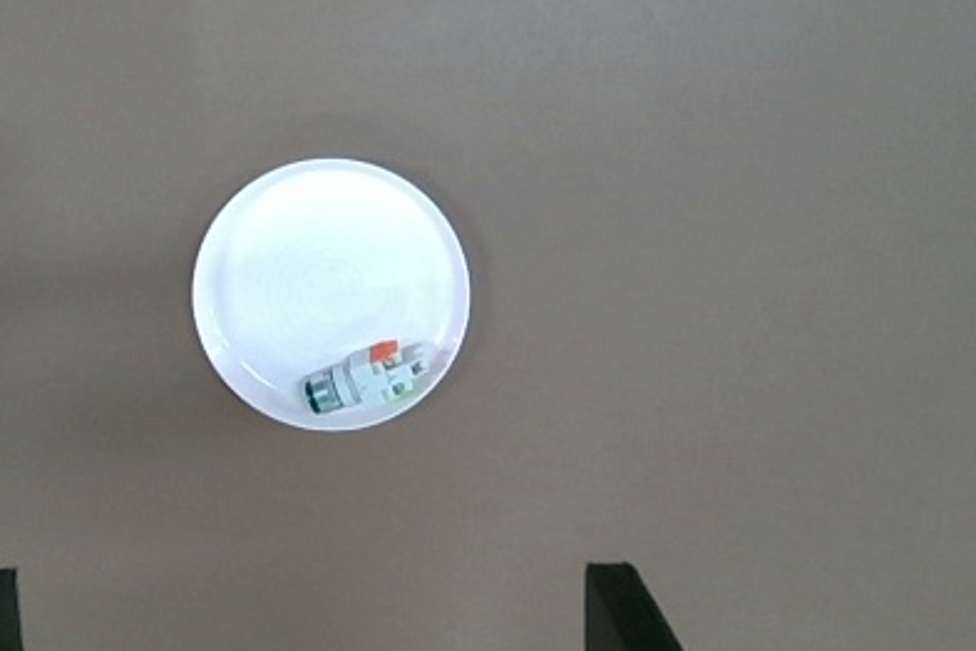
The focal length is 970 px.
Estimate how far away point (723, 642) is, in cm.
68.9
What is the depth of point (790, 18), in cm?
62.8
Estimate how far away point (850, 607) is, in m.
0.683
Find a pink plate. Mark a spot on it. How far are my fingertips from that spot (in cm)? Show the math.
Where the fingertips would meet: pixel (302, 585), depth ≈ 16.4 cm
Pink plate: pixel (311, 272), depth ≈ 65.4 cm
Ahead = object depth - fingertip depth = 65.4 - 16.4 = 49.0 cm
Right of the fingertips ≈ -2.6 cm
Down from the fingertips ≈ -3.5 cm
Distance = sqrt(ahead^2 + right^2 + down^2) = sqrt(49.0^2 + (-2.6)^2 + (-3.5)^2) = 49.2 cm
